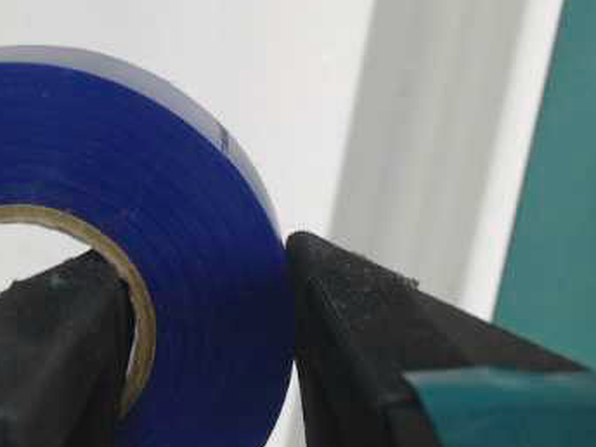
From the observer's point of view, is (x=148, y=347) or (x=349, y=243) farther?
(x=349, y=243)

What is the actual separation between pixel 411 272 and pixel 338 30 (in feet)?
0.234

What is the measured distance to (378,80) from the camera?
12.47 inches

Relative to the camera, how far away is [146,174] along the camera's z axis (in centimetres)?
13.7

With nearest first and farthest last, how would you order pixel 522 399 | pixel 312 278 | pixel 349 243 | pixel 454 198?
pixel 522 399 → pixel 312 278 → pixel 454 198 → pixel 349 243

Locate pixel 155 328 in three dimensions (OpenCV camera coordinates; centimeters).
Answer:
(-1.9, 1.4, 14.4)

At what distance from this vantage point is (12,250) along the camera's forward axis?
318mm

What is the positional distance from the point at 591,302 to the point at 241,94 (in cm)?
11.9

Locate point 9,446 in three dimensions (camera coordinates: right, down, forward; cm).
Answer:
(-2.3, 1.8, 8.6)

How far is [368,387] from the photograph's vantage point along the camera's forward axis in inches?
3.82

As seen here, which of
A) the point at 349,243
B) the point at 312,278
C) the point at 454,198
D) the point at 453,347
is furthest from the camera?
the point at 349,243

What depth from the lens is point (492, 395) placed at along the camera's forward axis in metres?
0.089

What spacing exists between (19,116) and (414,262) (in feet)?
0.623

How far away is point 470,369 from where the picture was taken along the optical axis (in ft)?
0.326

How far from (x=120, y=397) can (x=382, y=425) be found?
0.059 meters

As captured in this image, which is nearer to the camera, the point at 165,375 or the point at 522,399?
the point at 522,399

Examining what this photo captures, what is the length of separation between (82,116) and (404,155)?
0.192m

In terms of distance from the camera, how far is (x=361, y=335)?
0.110 meters

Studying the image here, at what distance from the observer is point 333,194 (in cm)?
32.1

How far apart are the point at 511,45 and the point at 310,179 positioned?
71mm

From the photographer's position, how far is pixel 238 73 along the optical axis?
314 millimetres

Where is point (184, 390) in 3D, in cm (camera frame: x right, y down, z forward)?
(-1.5, 2.2, 14.7)

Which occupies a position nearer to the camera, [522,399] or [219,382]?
[522,399]
